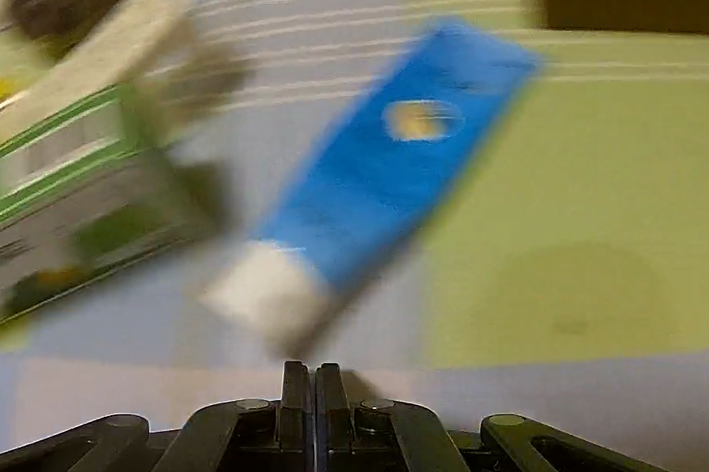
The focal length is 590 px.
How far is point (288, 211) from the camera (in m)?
0.173
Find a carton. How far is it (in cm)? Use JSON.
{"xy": [16, 211], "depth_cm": 15.8}
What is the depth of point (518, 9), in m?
0.209
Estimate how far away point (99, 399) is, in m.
0.189
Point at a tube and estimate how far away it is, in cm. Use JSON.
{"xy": [380, 171], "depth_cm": 18.1}
